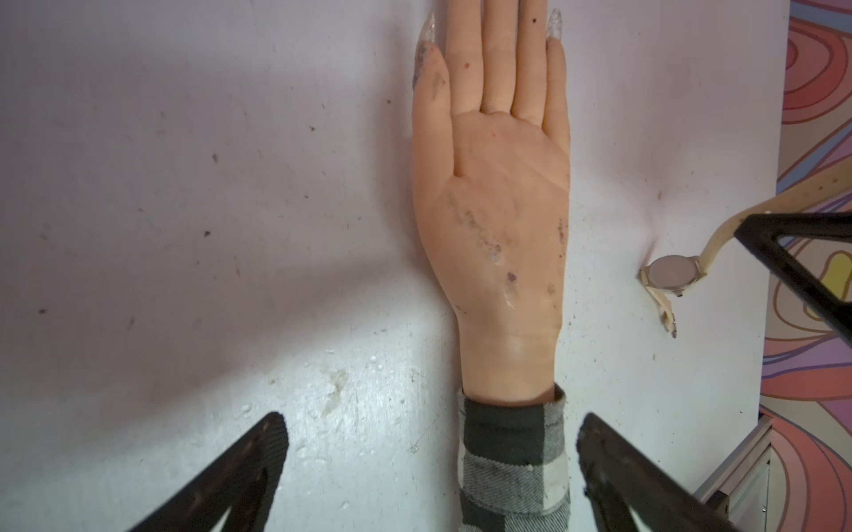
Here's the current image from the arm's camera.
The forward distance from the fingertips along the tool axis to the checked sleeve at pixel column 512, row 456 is two centimetres.
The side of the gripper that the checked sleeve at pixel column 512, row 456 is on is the right.
